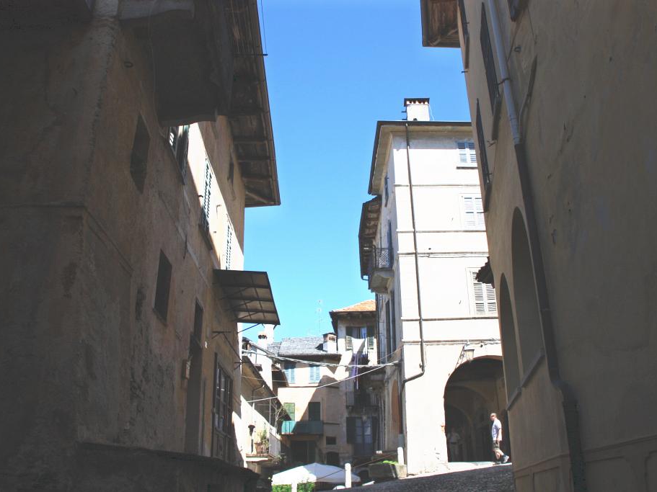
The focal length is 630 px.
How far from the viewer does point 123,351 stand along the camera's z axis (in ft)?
25.5

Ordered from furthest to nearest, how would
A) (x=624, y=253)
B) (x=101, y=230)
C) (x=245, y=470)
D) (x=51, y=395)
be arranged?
(x=245, y=470) → (x=101, y=230) → (x=51, y=395) → (x=624, y=253)

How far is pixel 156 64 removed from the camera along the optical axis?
29.1 feet

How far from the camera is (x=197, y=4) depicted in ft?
26.6

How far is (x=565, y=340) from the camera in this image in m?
6.61

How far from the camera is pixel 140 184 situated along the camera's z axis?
8747 mm

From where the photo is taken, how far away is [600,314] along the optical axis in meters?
5.43

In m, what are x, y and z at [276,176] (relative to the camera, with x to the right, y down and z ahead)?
(-1.60, -2.13, 19.45)

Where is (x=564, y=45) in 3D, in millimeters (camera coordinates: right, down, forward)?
(2193, -1871, 5876)

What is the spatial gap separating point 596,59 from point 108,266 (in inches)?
215

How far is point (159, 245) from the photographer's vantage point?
31.9 ft

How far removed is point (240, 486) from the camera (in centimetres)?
1032

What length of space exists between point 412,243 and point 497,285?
11928 millimetres

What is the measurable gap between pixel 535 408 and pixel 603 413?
9.91 ft

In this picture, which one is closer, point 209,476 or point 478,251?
point 209,476

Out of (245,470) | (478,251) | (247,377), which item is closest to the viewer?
(245,470)

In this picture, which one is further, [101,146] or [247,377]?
[247,377]

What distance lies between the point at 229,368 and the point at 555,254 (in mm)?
11799

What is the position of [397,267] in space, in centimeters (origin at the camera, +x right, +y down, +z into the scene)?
(261, 82, 2378)

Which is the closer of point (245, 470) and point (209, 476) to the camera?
point (209, 476)

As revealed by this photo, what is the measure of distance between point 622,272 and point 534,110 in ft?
10.00

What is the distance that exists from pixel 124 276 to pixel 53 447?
2.55 meters

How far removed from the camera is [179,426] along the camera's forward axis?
419 inches
